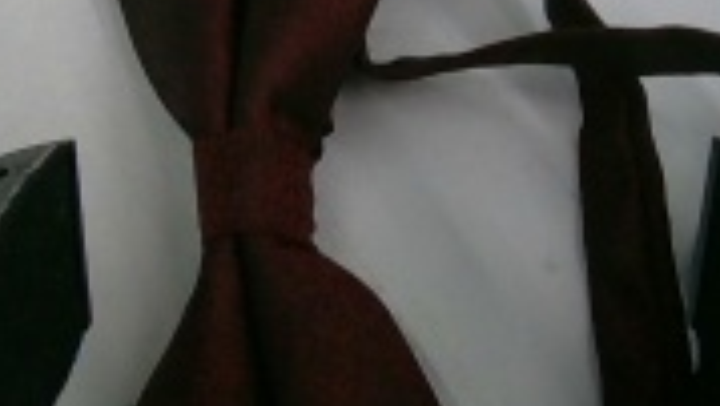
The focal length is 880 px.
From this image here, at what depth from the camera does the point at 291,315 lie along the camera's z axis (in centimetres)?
11.6

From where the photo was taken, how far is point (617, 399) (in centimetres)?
13.9

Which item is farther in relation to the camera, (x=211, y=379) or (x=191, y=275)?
(x=191, y=275)

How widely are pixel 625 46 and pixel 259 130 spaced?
6.3 cm

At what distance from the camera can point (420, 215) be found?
146mm

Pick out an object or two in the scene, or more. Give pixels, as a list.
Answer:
- dark red bow tie (291, 263)

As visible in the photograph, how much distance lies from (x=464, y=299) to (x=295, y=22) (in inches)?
2.03

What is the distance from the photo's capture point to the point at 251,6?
135 mm

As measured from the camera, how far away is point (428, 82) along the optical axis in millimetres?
155

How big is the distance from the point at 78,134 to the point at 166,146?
15 millimetres

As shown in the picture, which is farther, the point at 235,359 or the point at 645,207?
the point at 645,207

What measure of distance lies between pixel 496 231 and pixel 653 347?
3.0 centimetres

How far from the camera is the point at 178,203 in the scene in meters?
0.143

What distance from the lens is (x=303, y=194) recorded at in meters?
0.128

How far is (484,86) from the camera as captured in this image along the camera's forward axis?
15.6 cm

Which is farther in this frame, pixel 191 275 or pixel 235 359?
pixel 191 275

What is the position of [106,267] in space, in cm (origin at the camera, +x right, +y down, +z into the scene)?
(-4.1, 1.0, 13.8)

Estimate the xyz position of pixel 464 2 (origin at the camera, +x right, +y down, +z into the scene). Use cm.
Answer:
(1.9, -3.7, 16.1)
